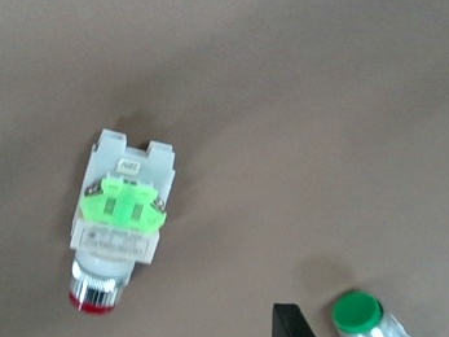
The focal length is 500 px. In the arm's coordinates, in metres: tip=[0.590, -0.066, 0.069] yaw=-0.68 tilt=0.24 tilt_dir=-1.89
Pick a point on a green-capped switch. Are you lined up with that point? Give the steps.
Green-capped switch: pixel (375, 329)
Going straight down, the gripper lands at: (124, 236)
Gap right in the image ≈ 0.122 m
Gap up in the image ≈ -0.065 m
Image right, in the arm's axes = (cos(yaw), sin(yaw)) = (cos(-0.68), sin(-0.68)) = (0.778, -0.629)
Image up, in the arm's axes = (-sin(yaw), cos(yaw)) = (0.629, 0.778)
Move = gap right × image right + gap up × image up = 0.122 × (0.778, -0.629) + (-0.065) × (0.629, 0.778) = (0.054, -0.127) m
New position = tip + move = (0.590, -0.066) + (0.054, -0.127) = (0.644, -0.193) m
Length of the move = √(0.054² + (-0.127)²) = 0.138 m
Lined up (within 0.02 m)? 0.138 ≥ 0.02, so no
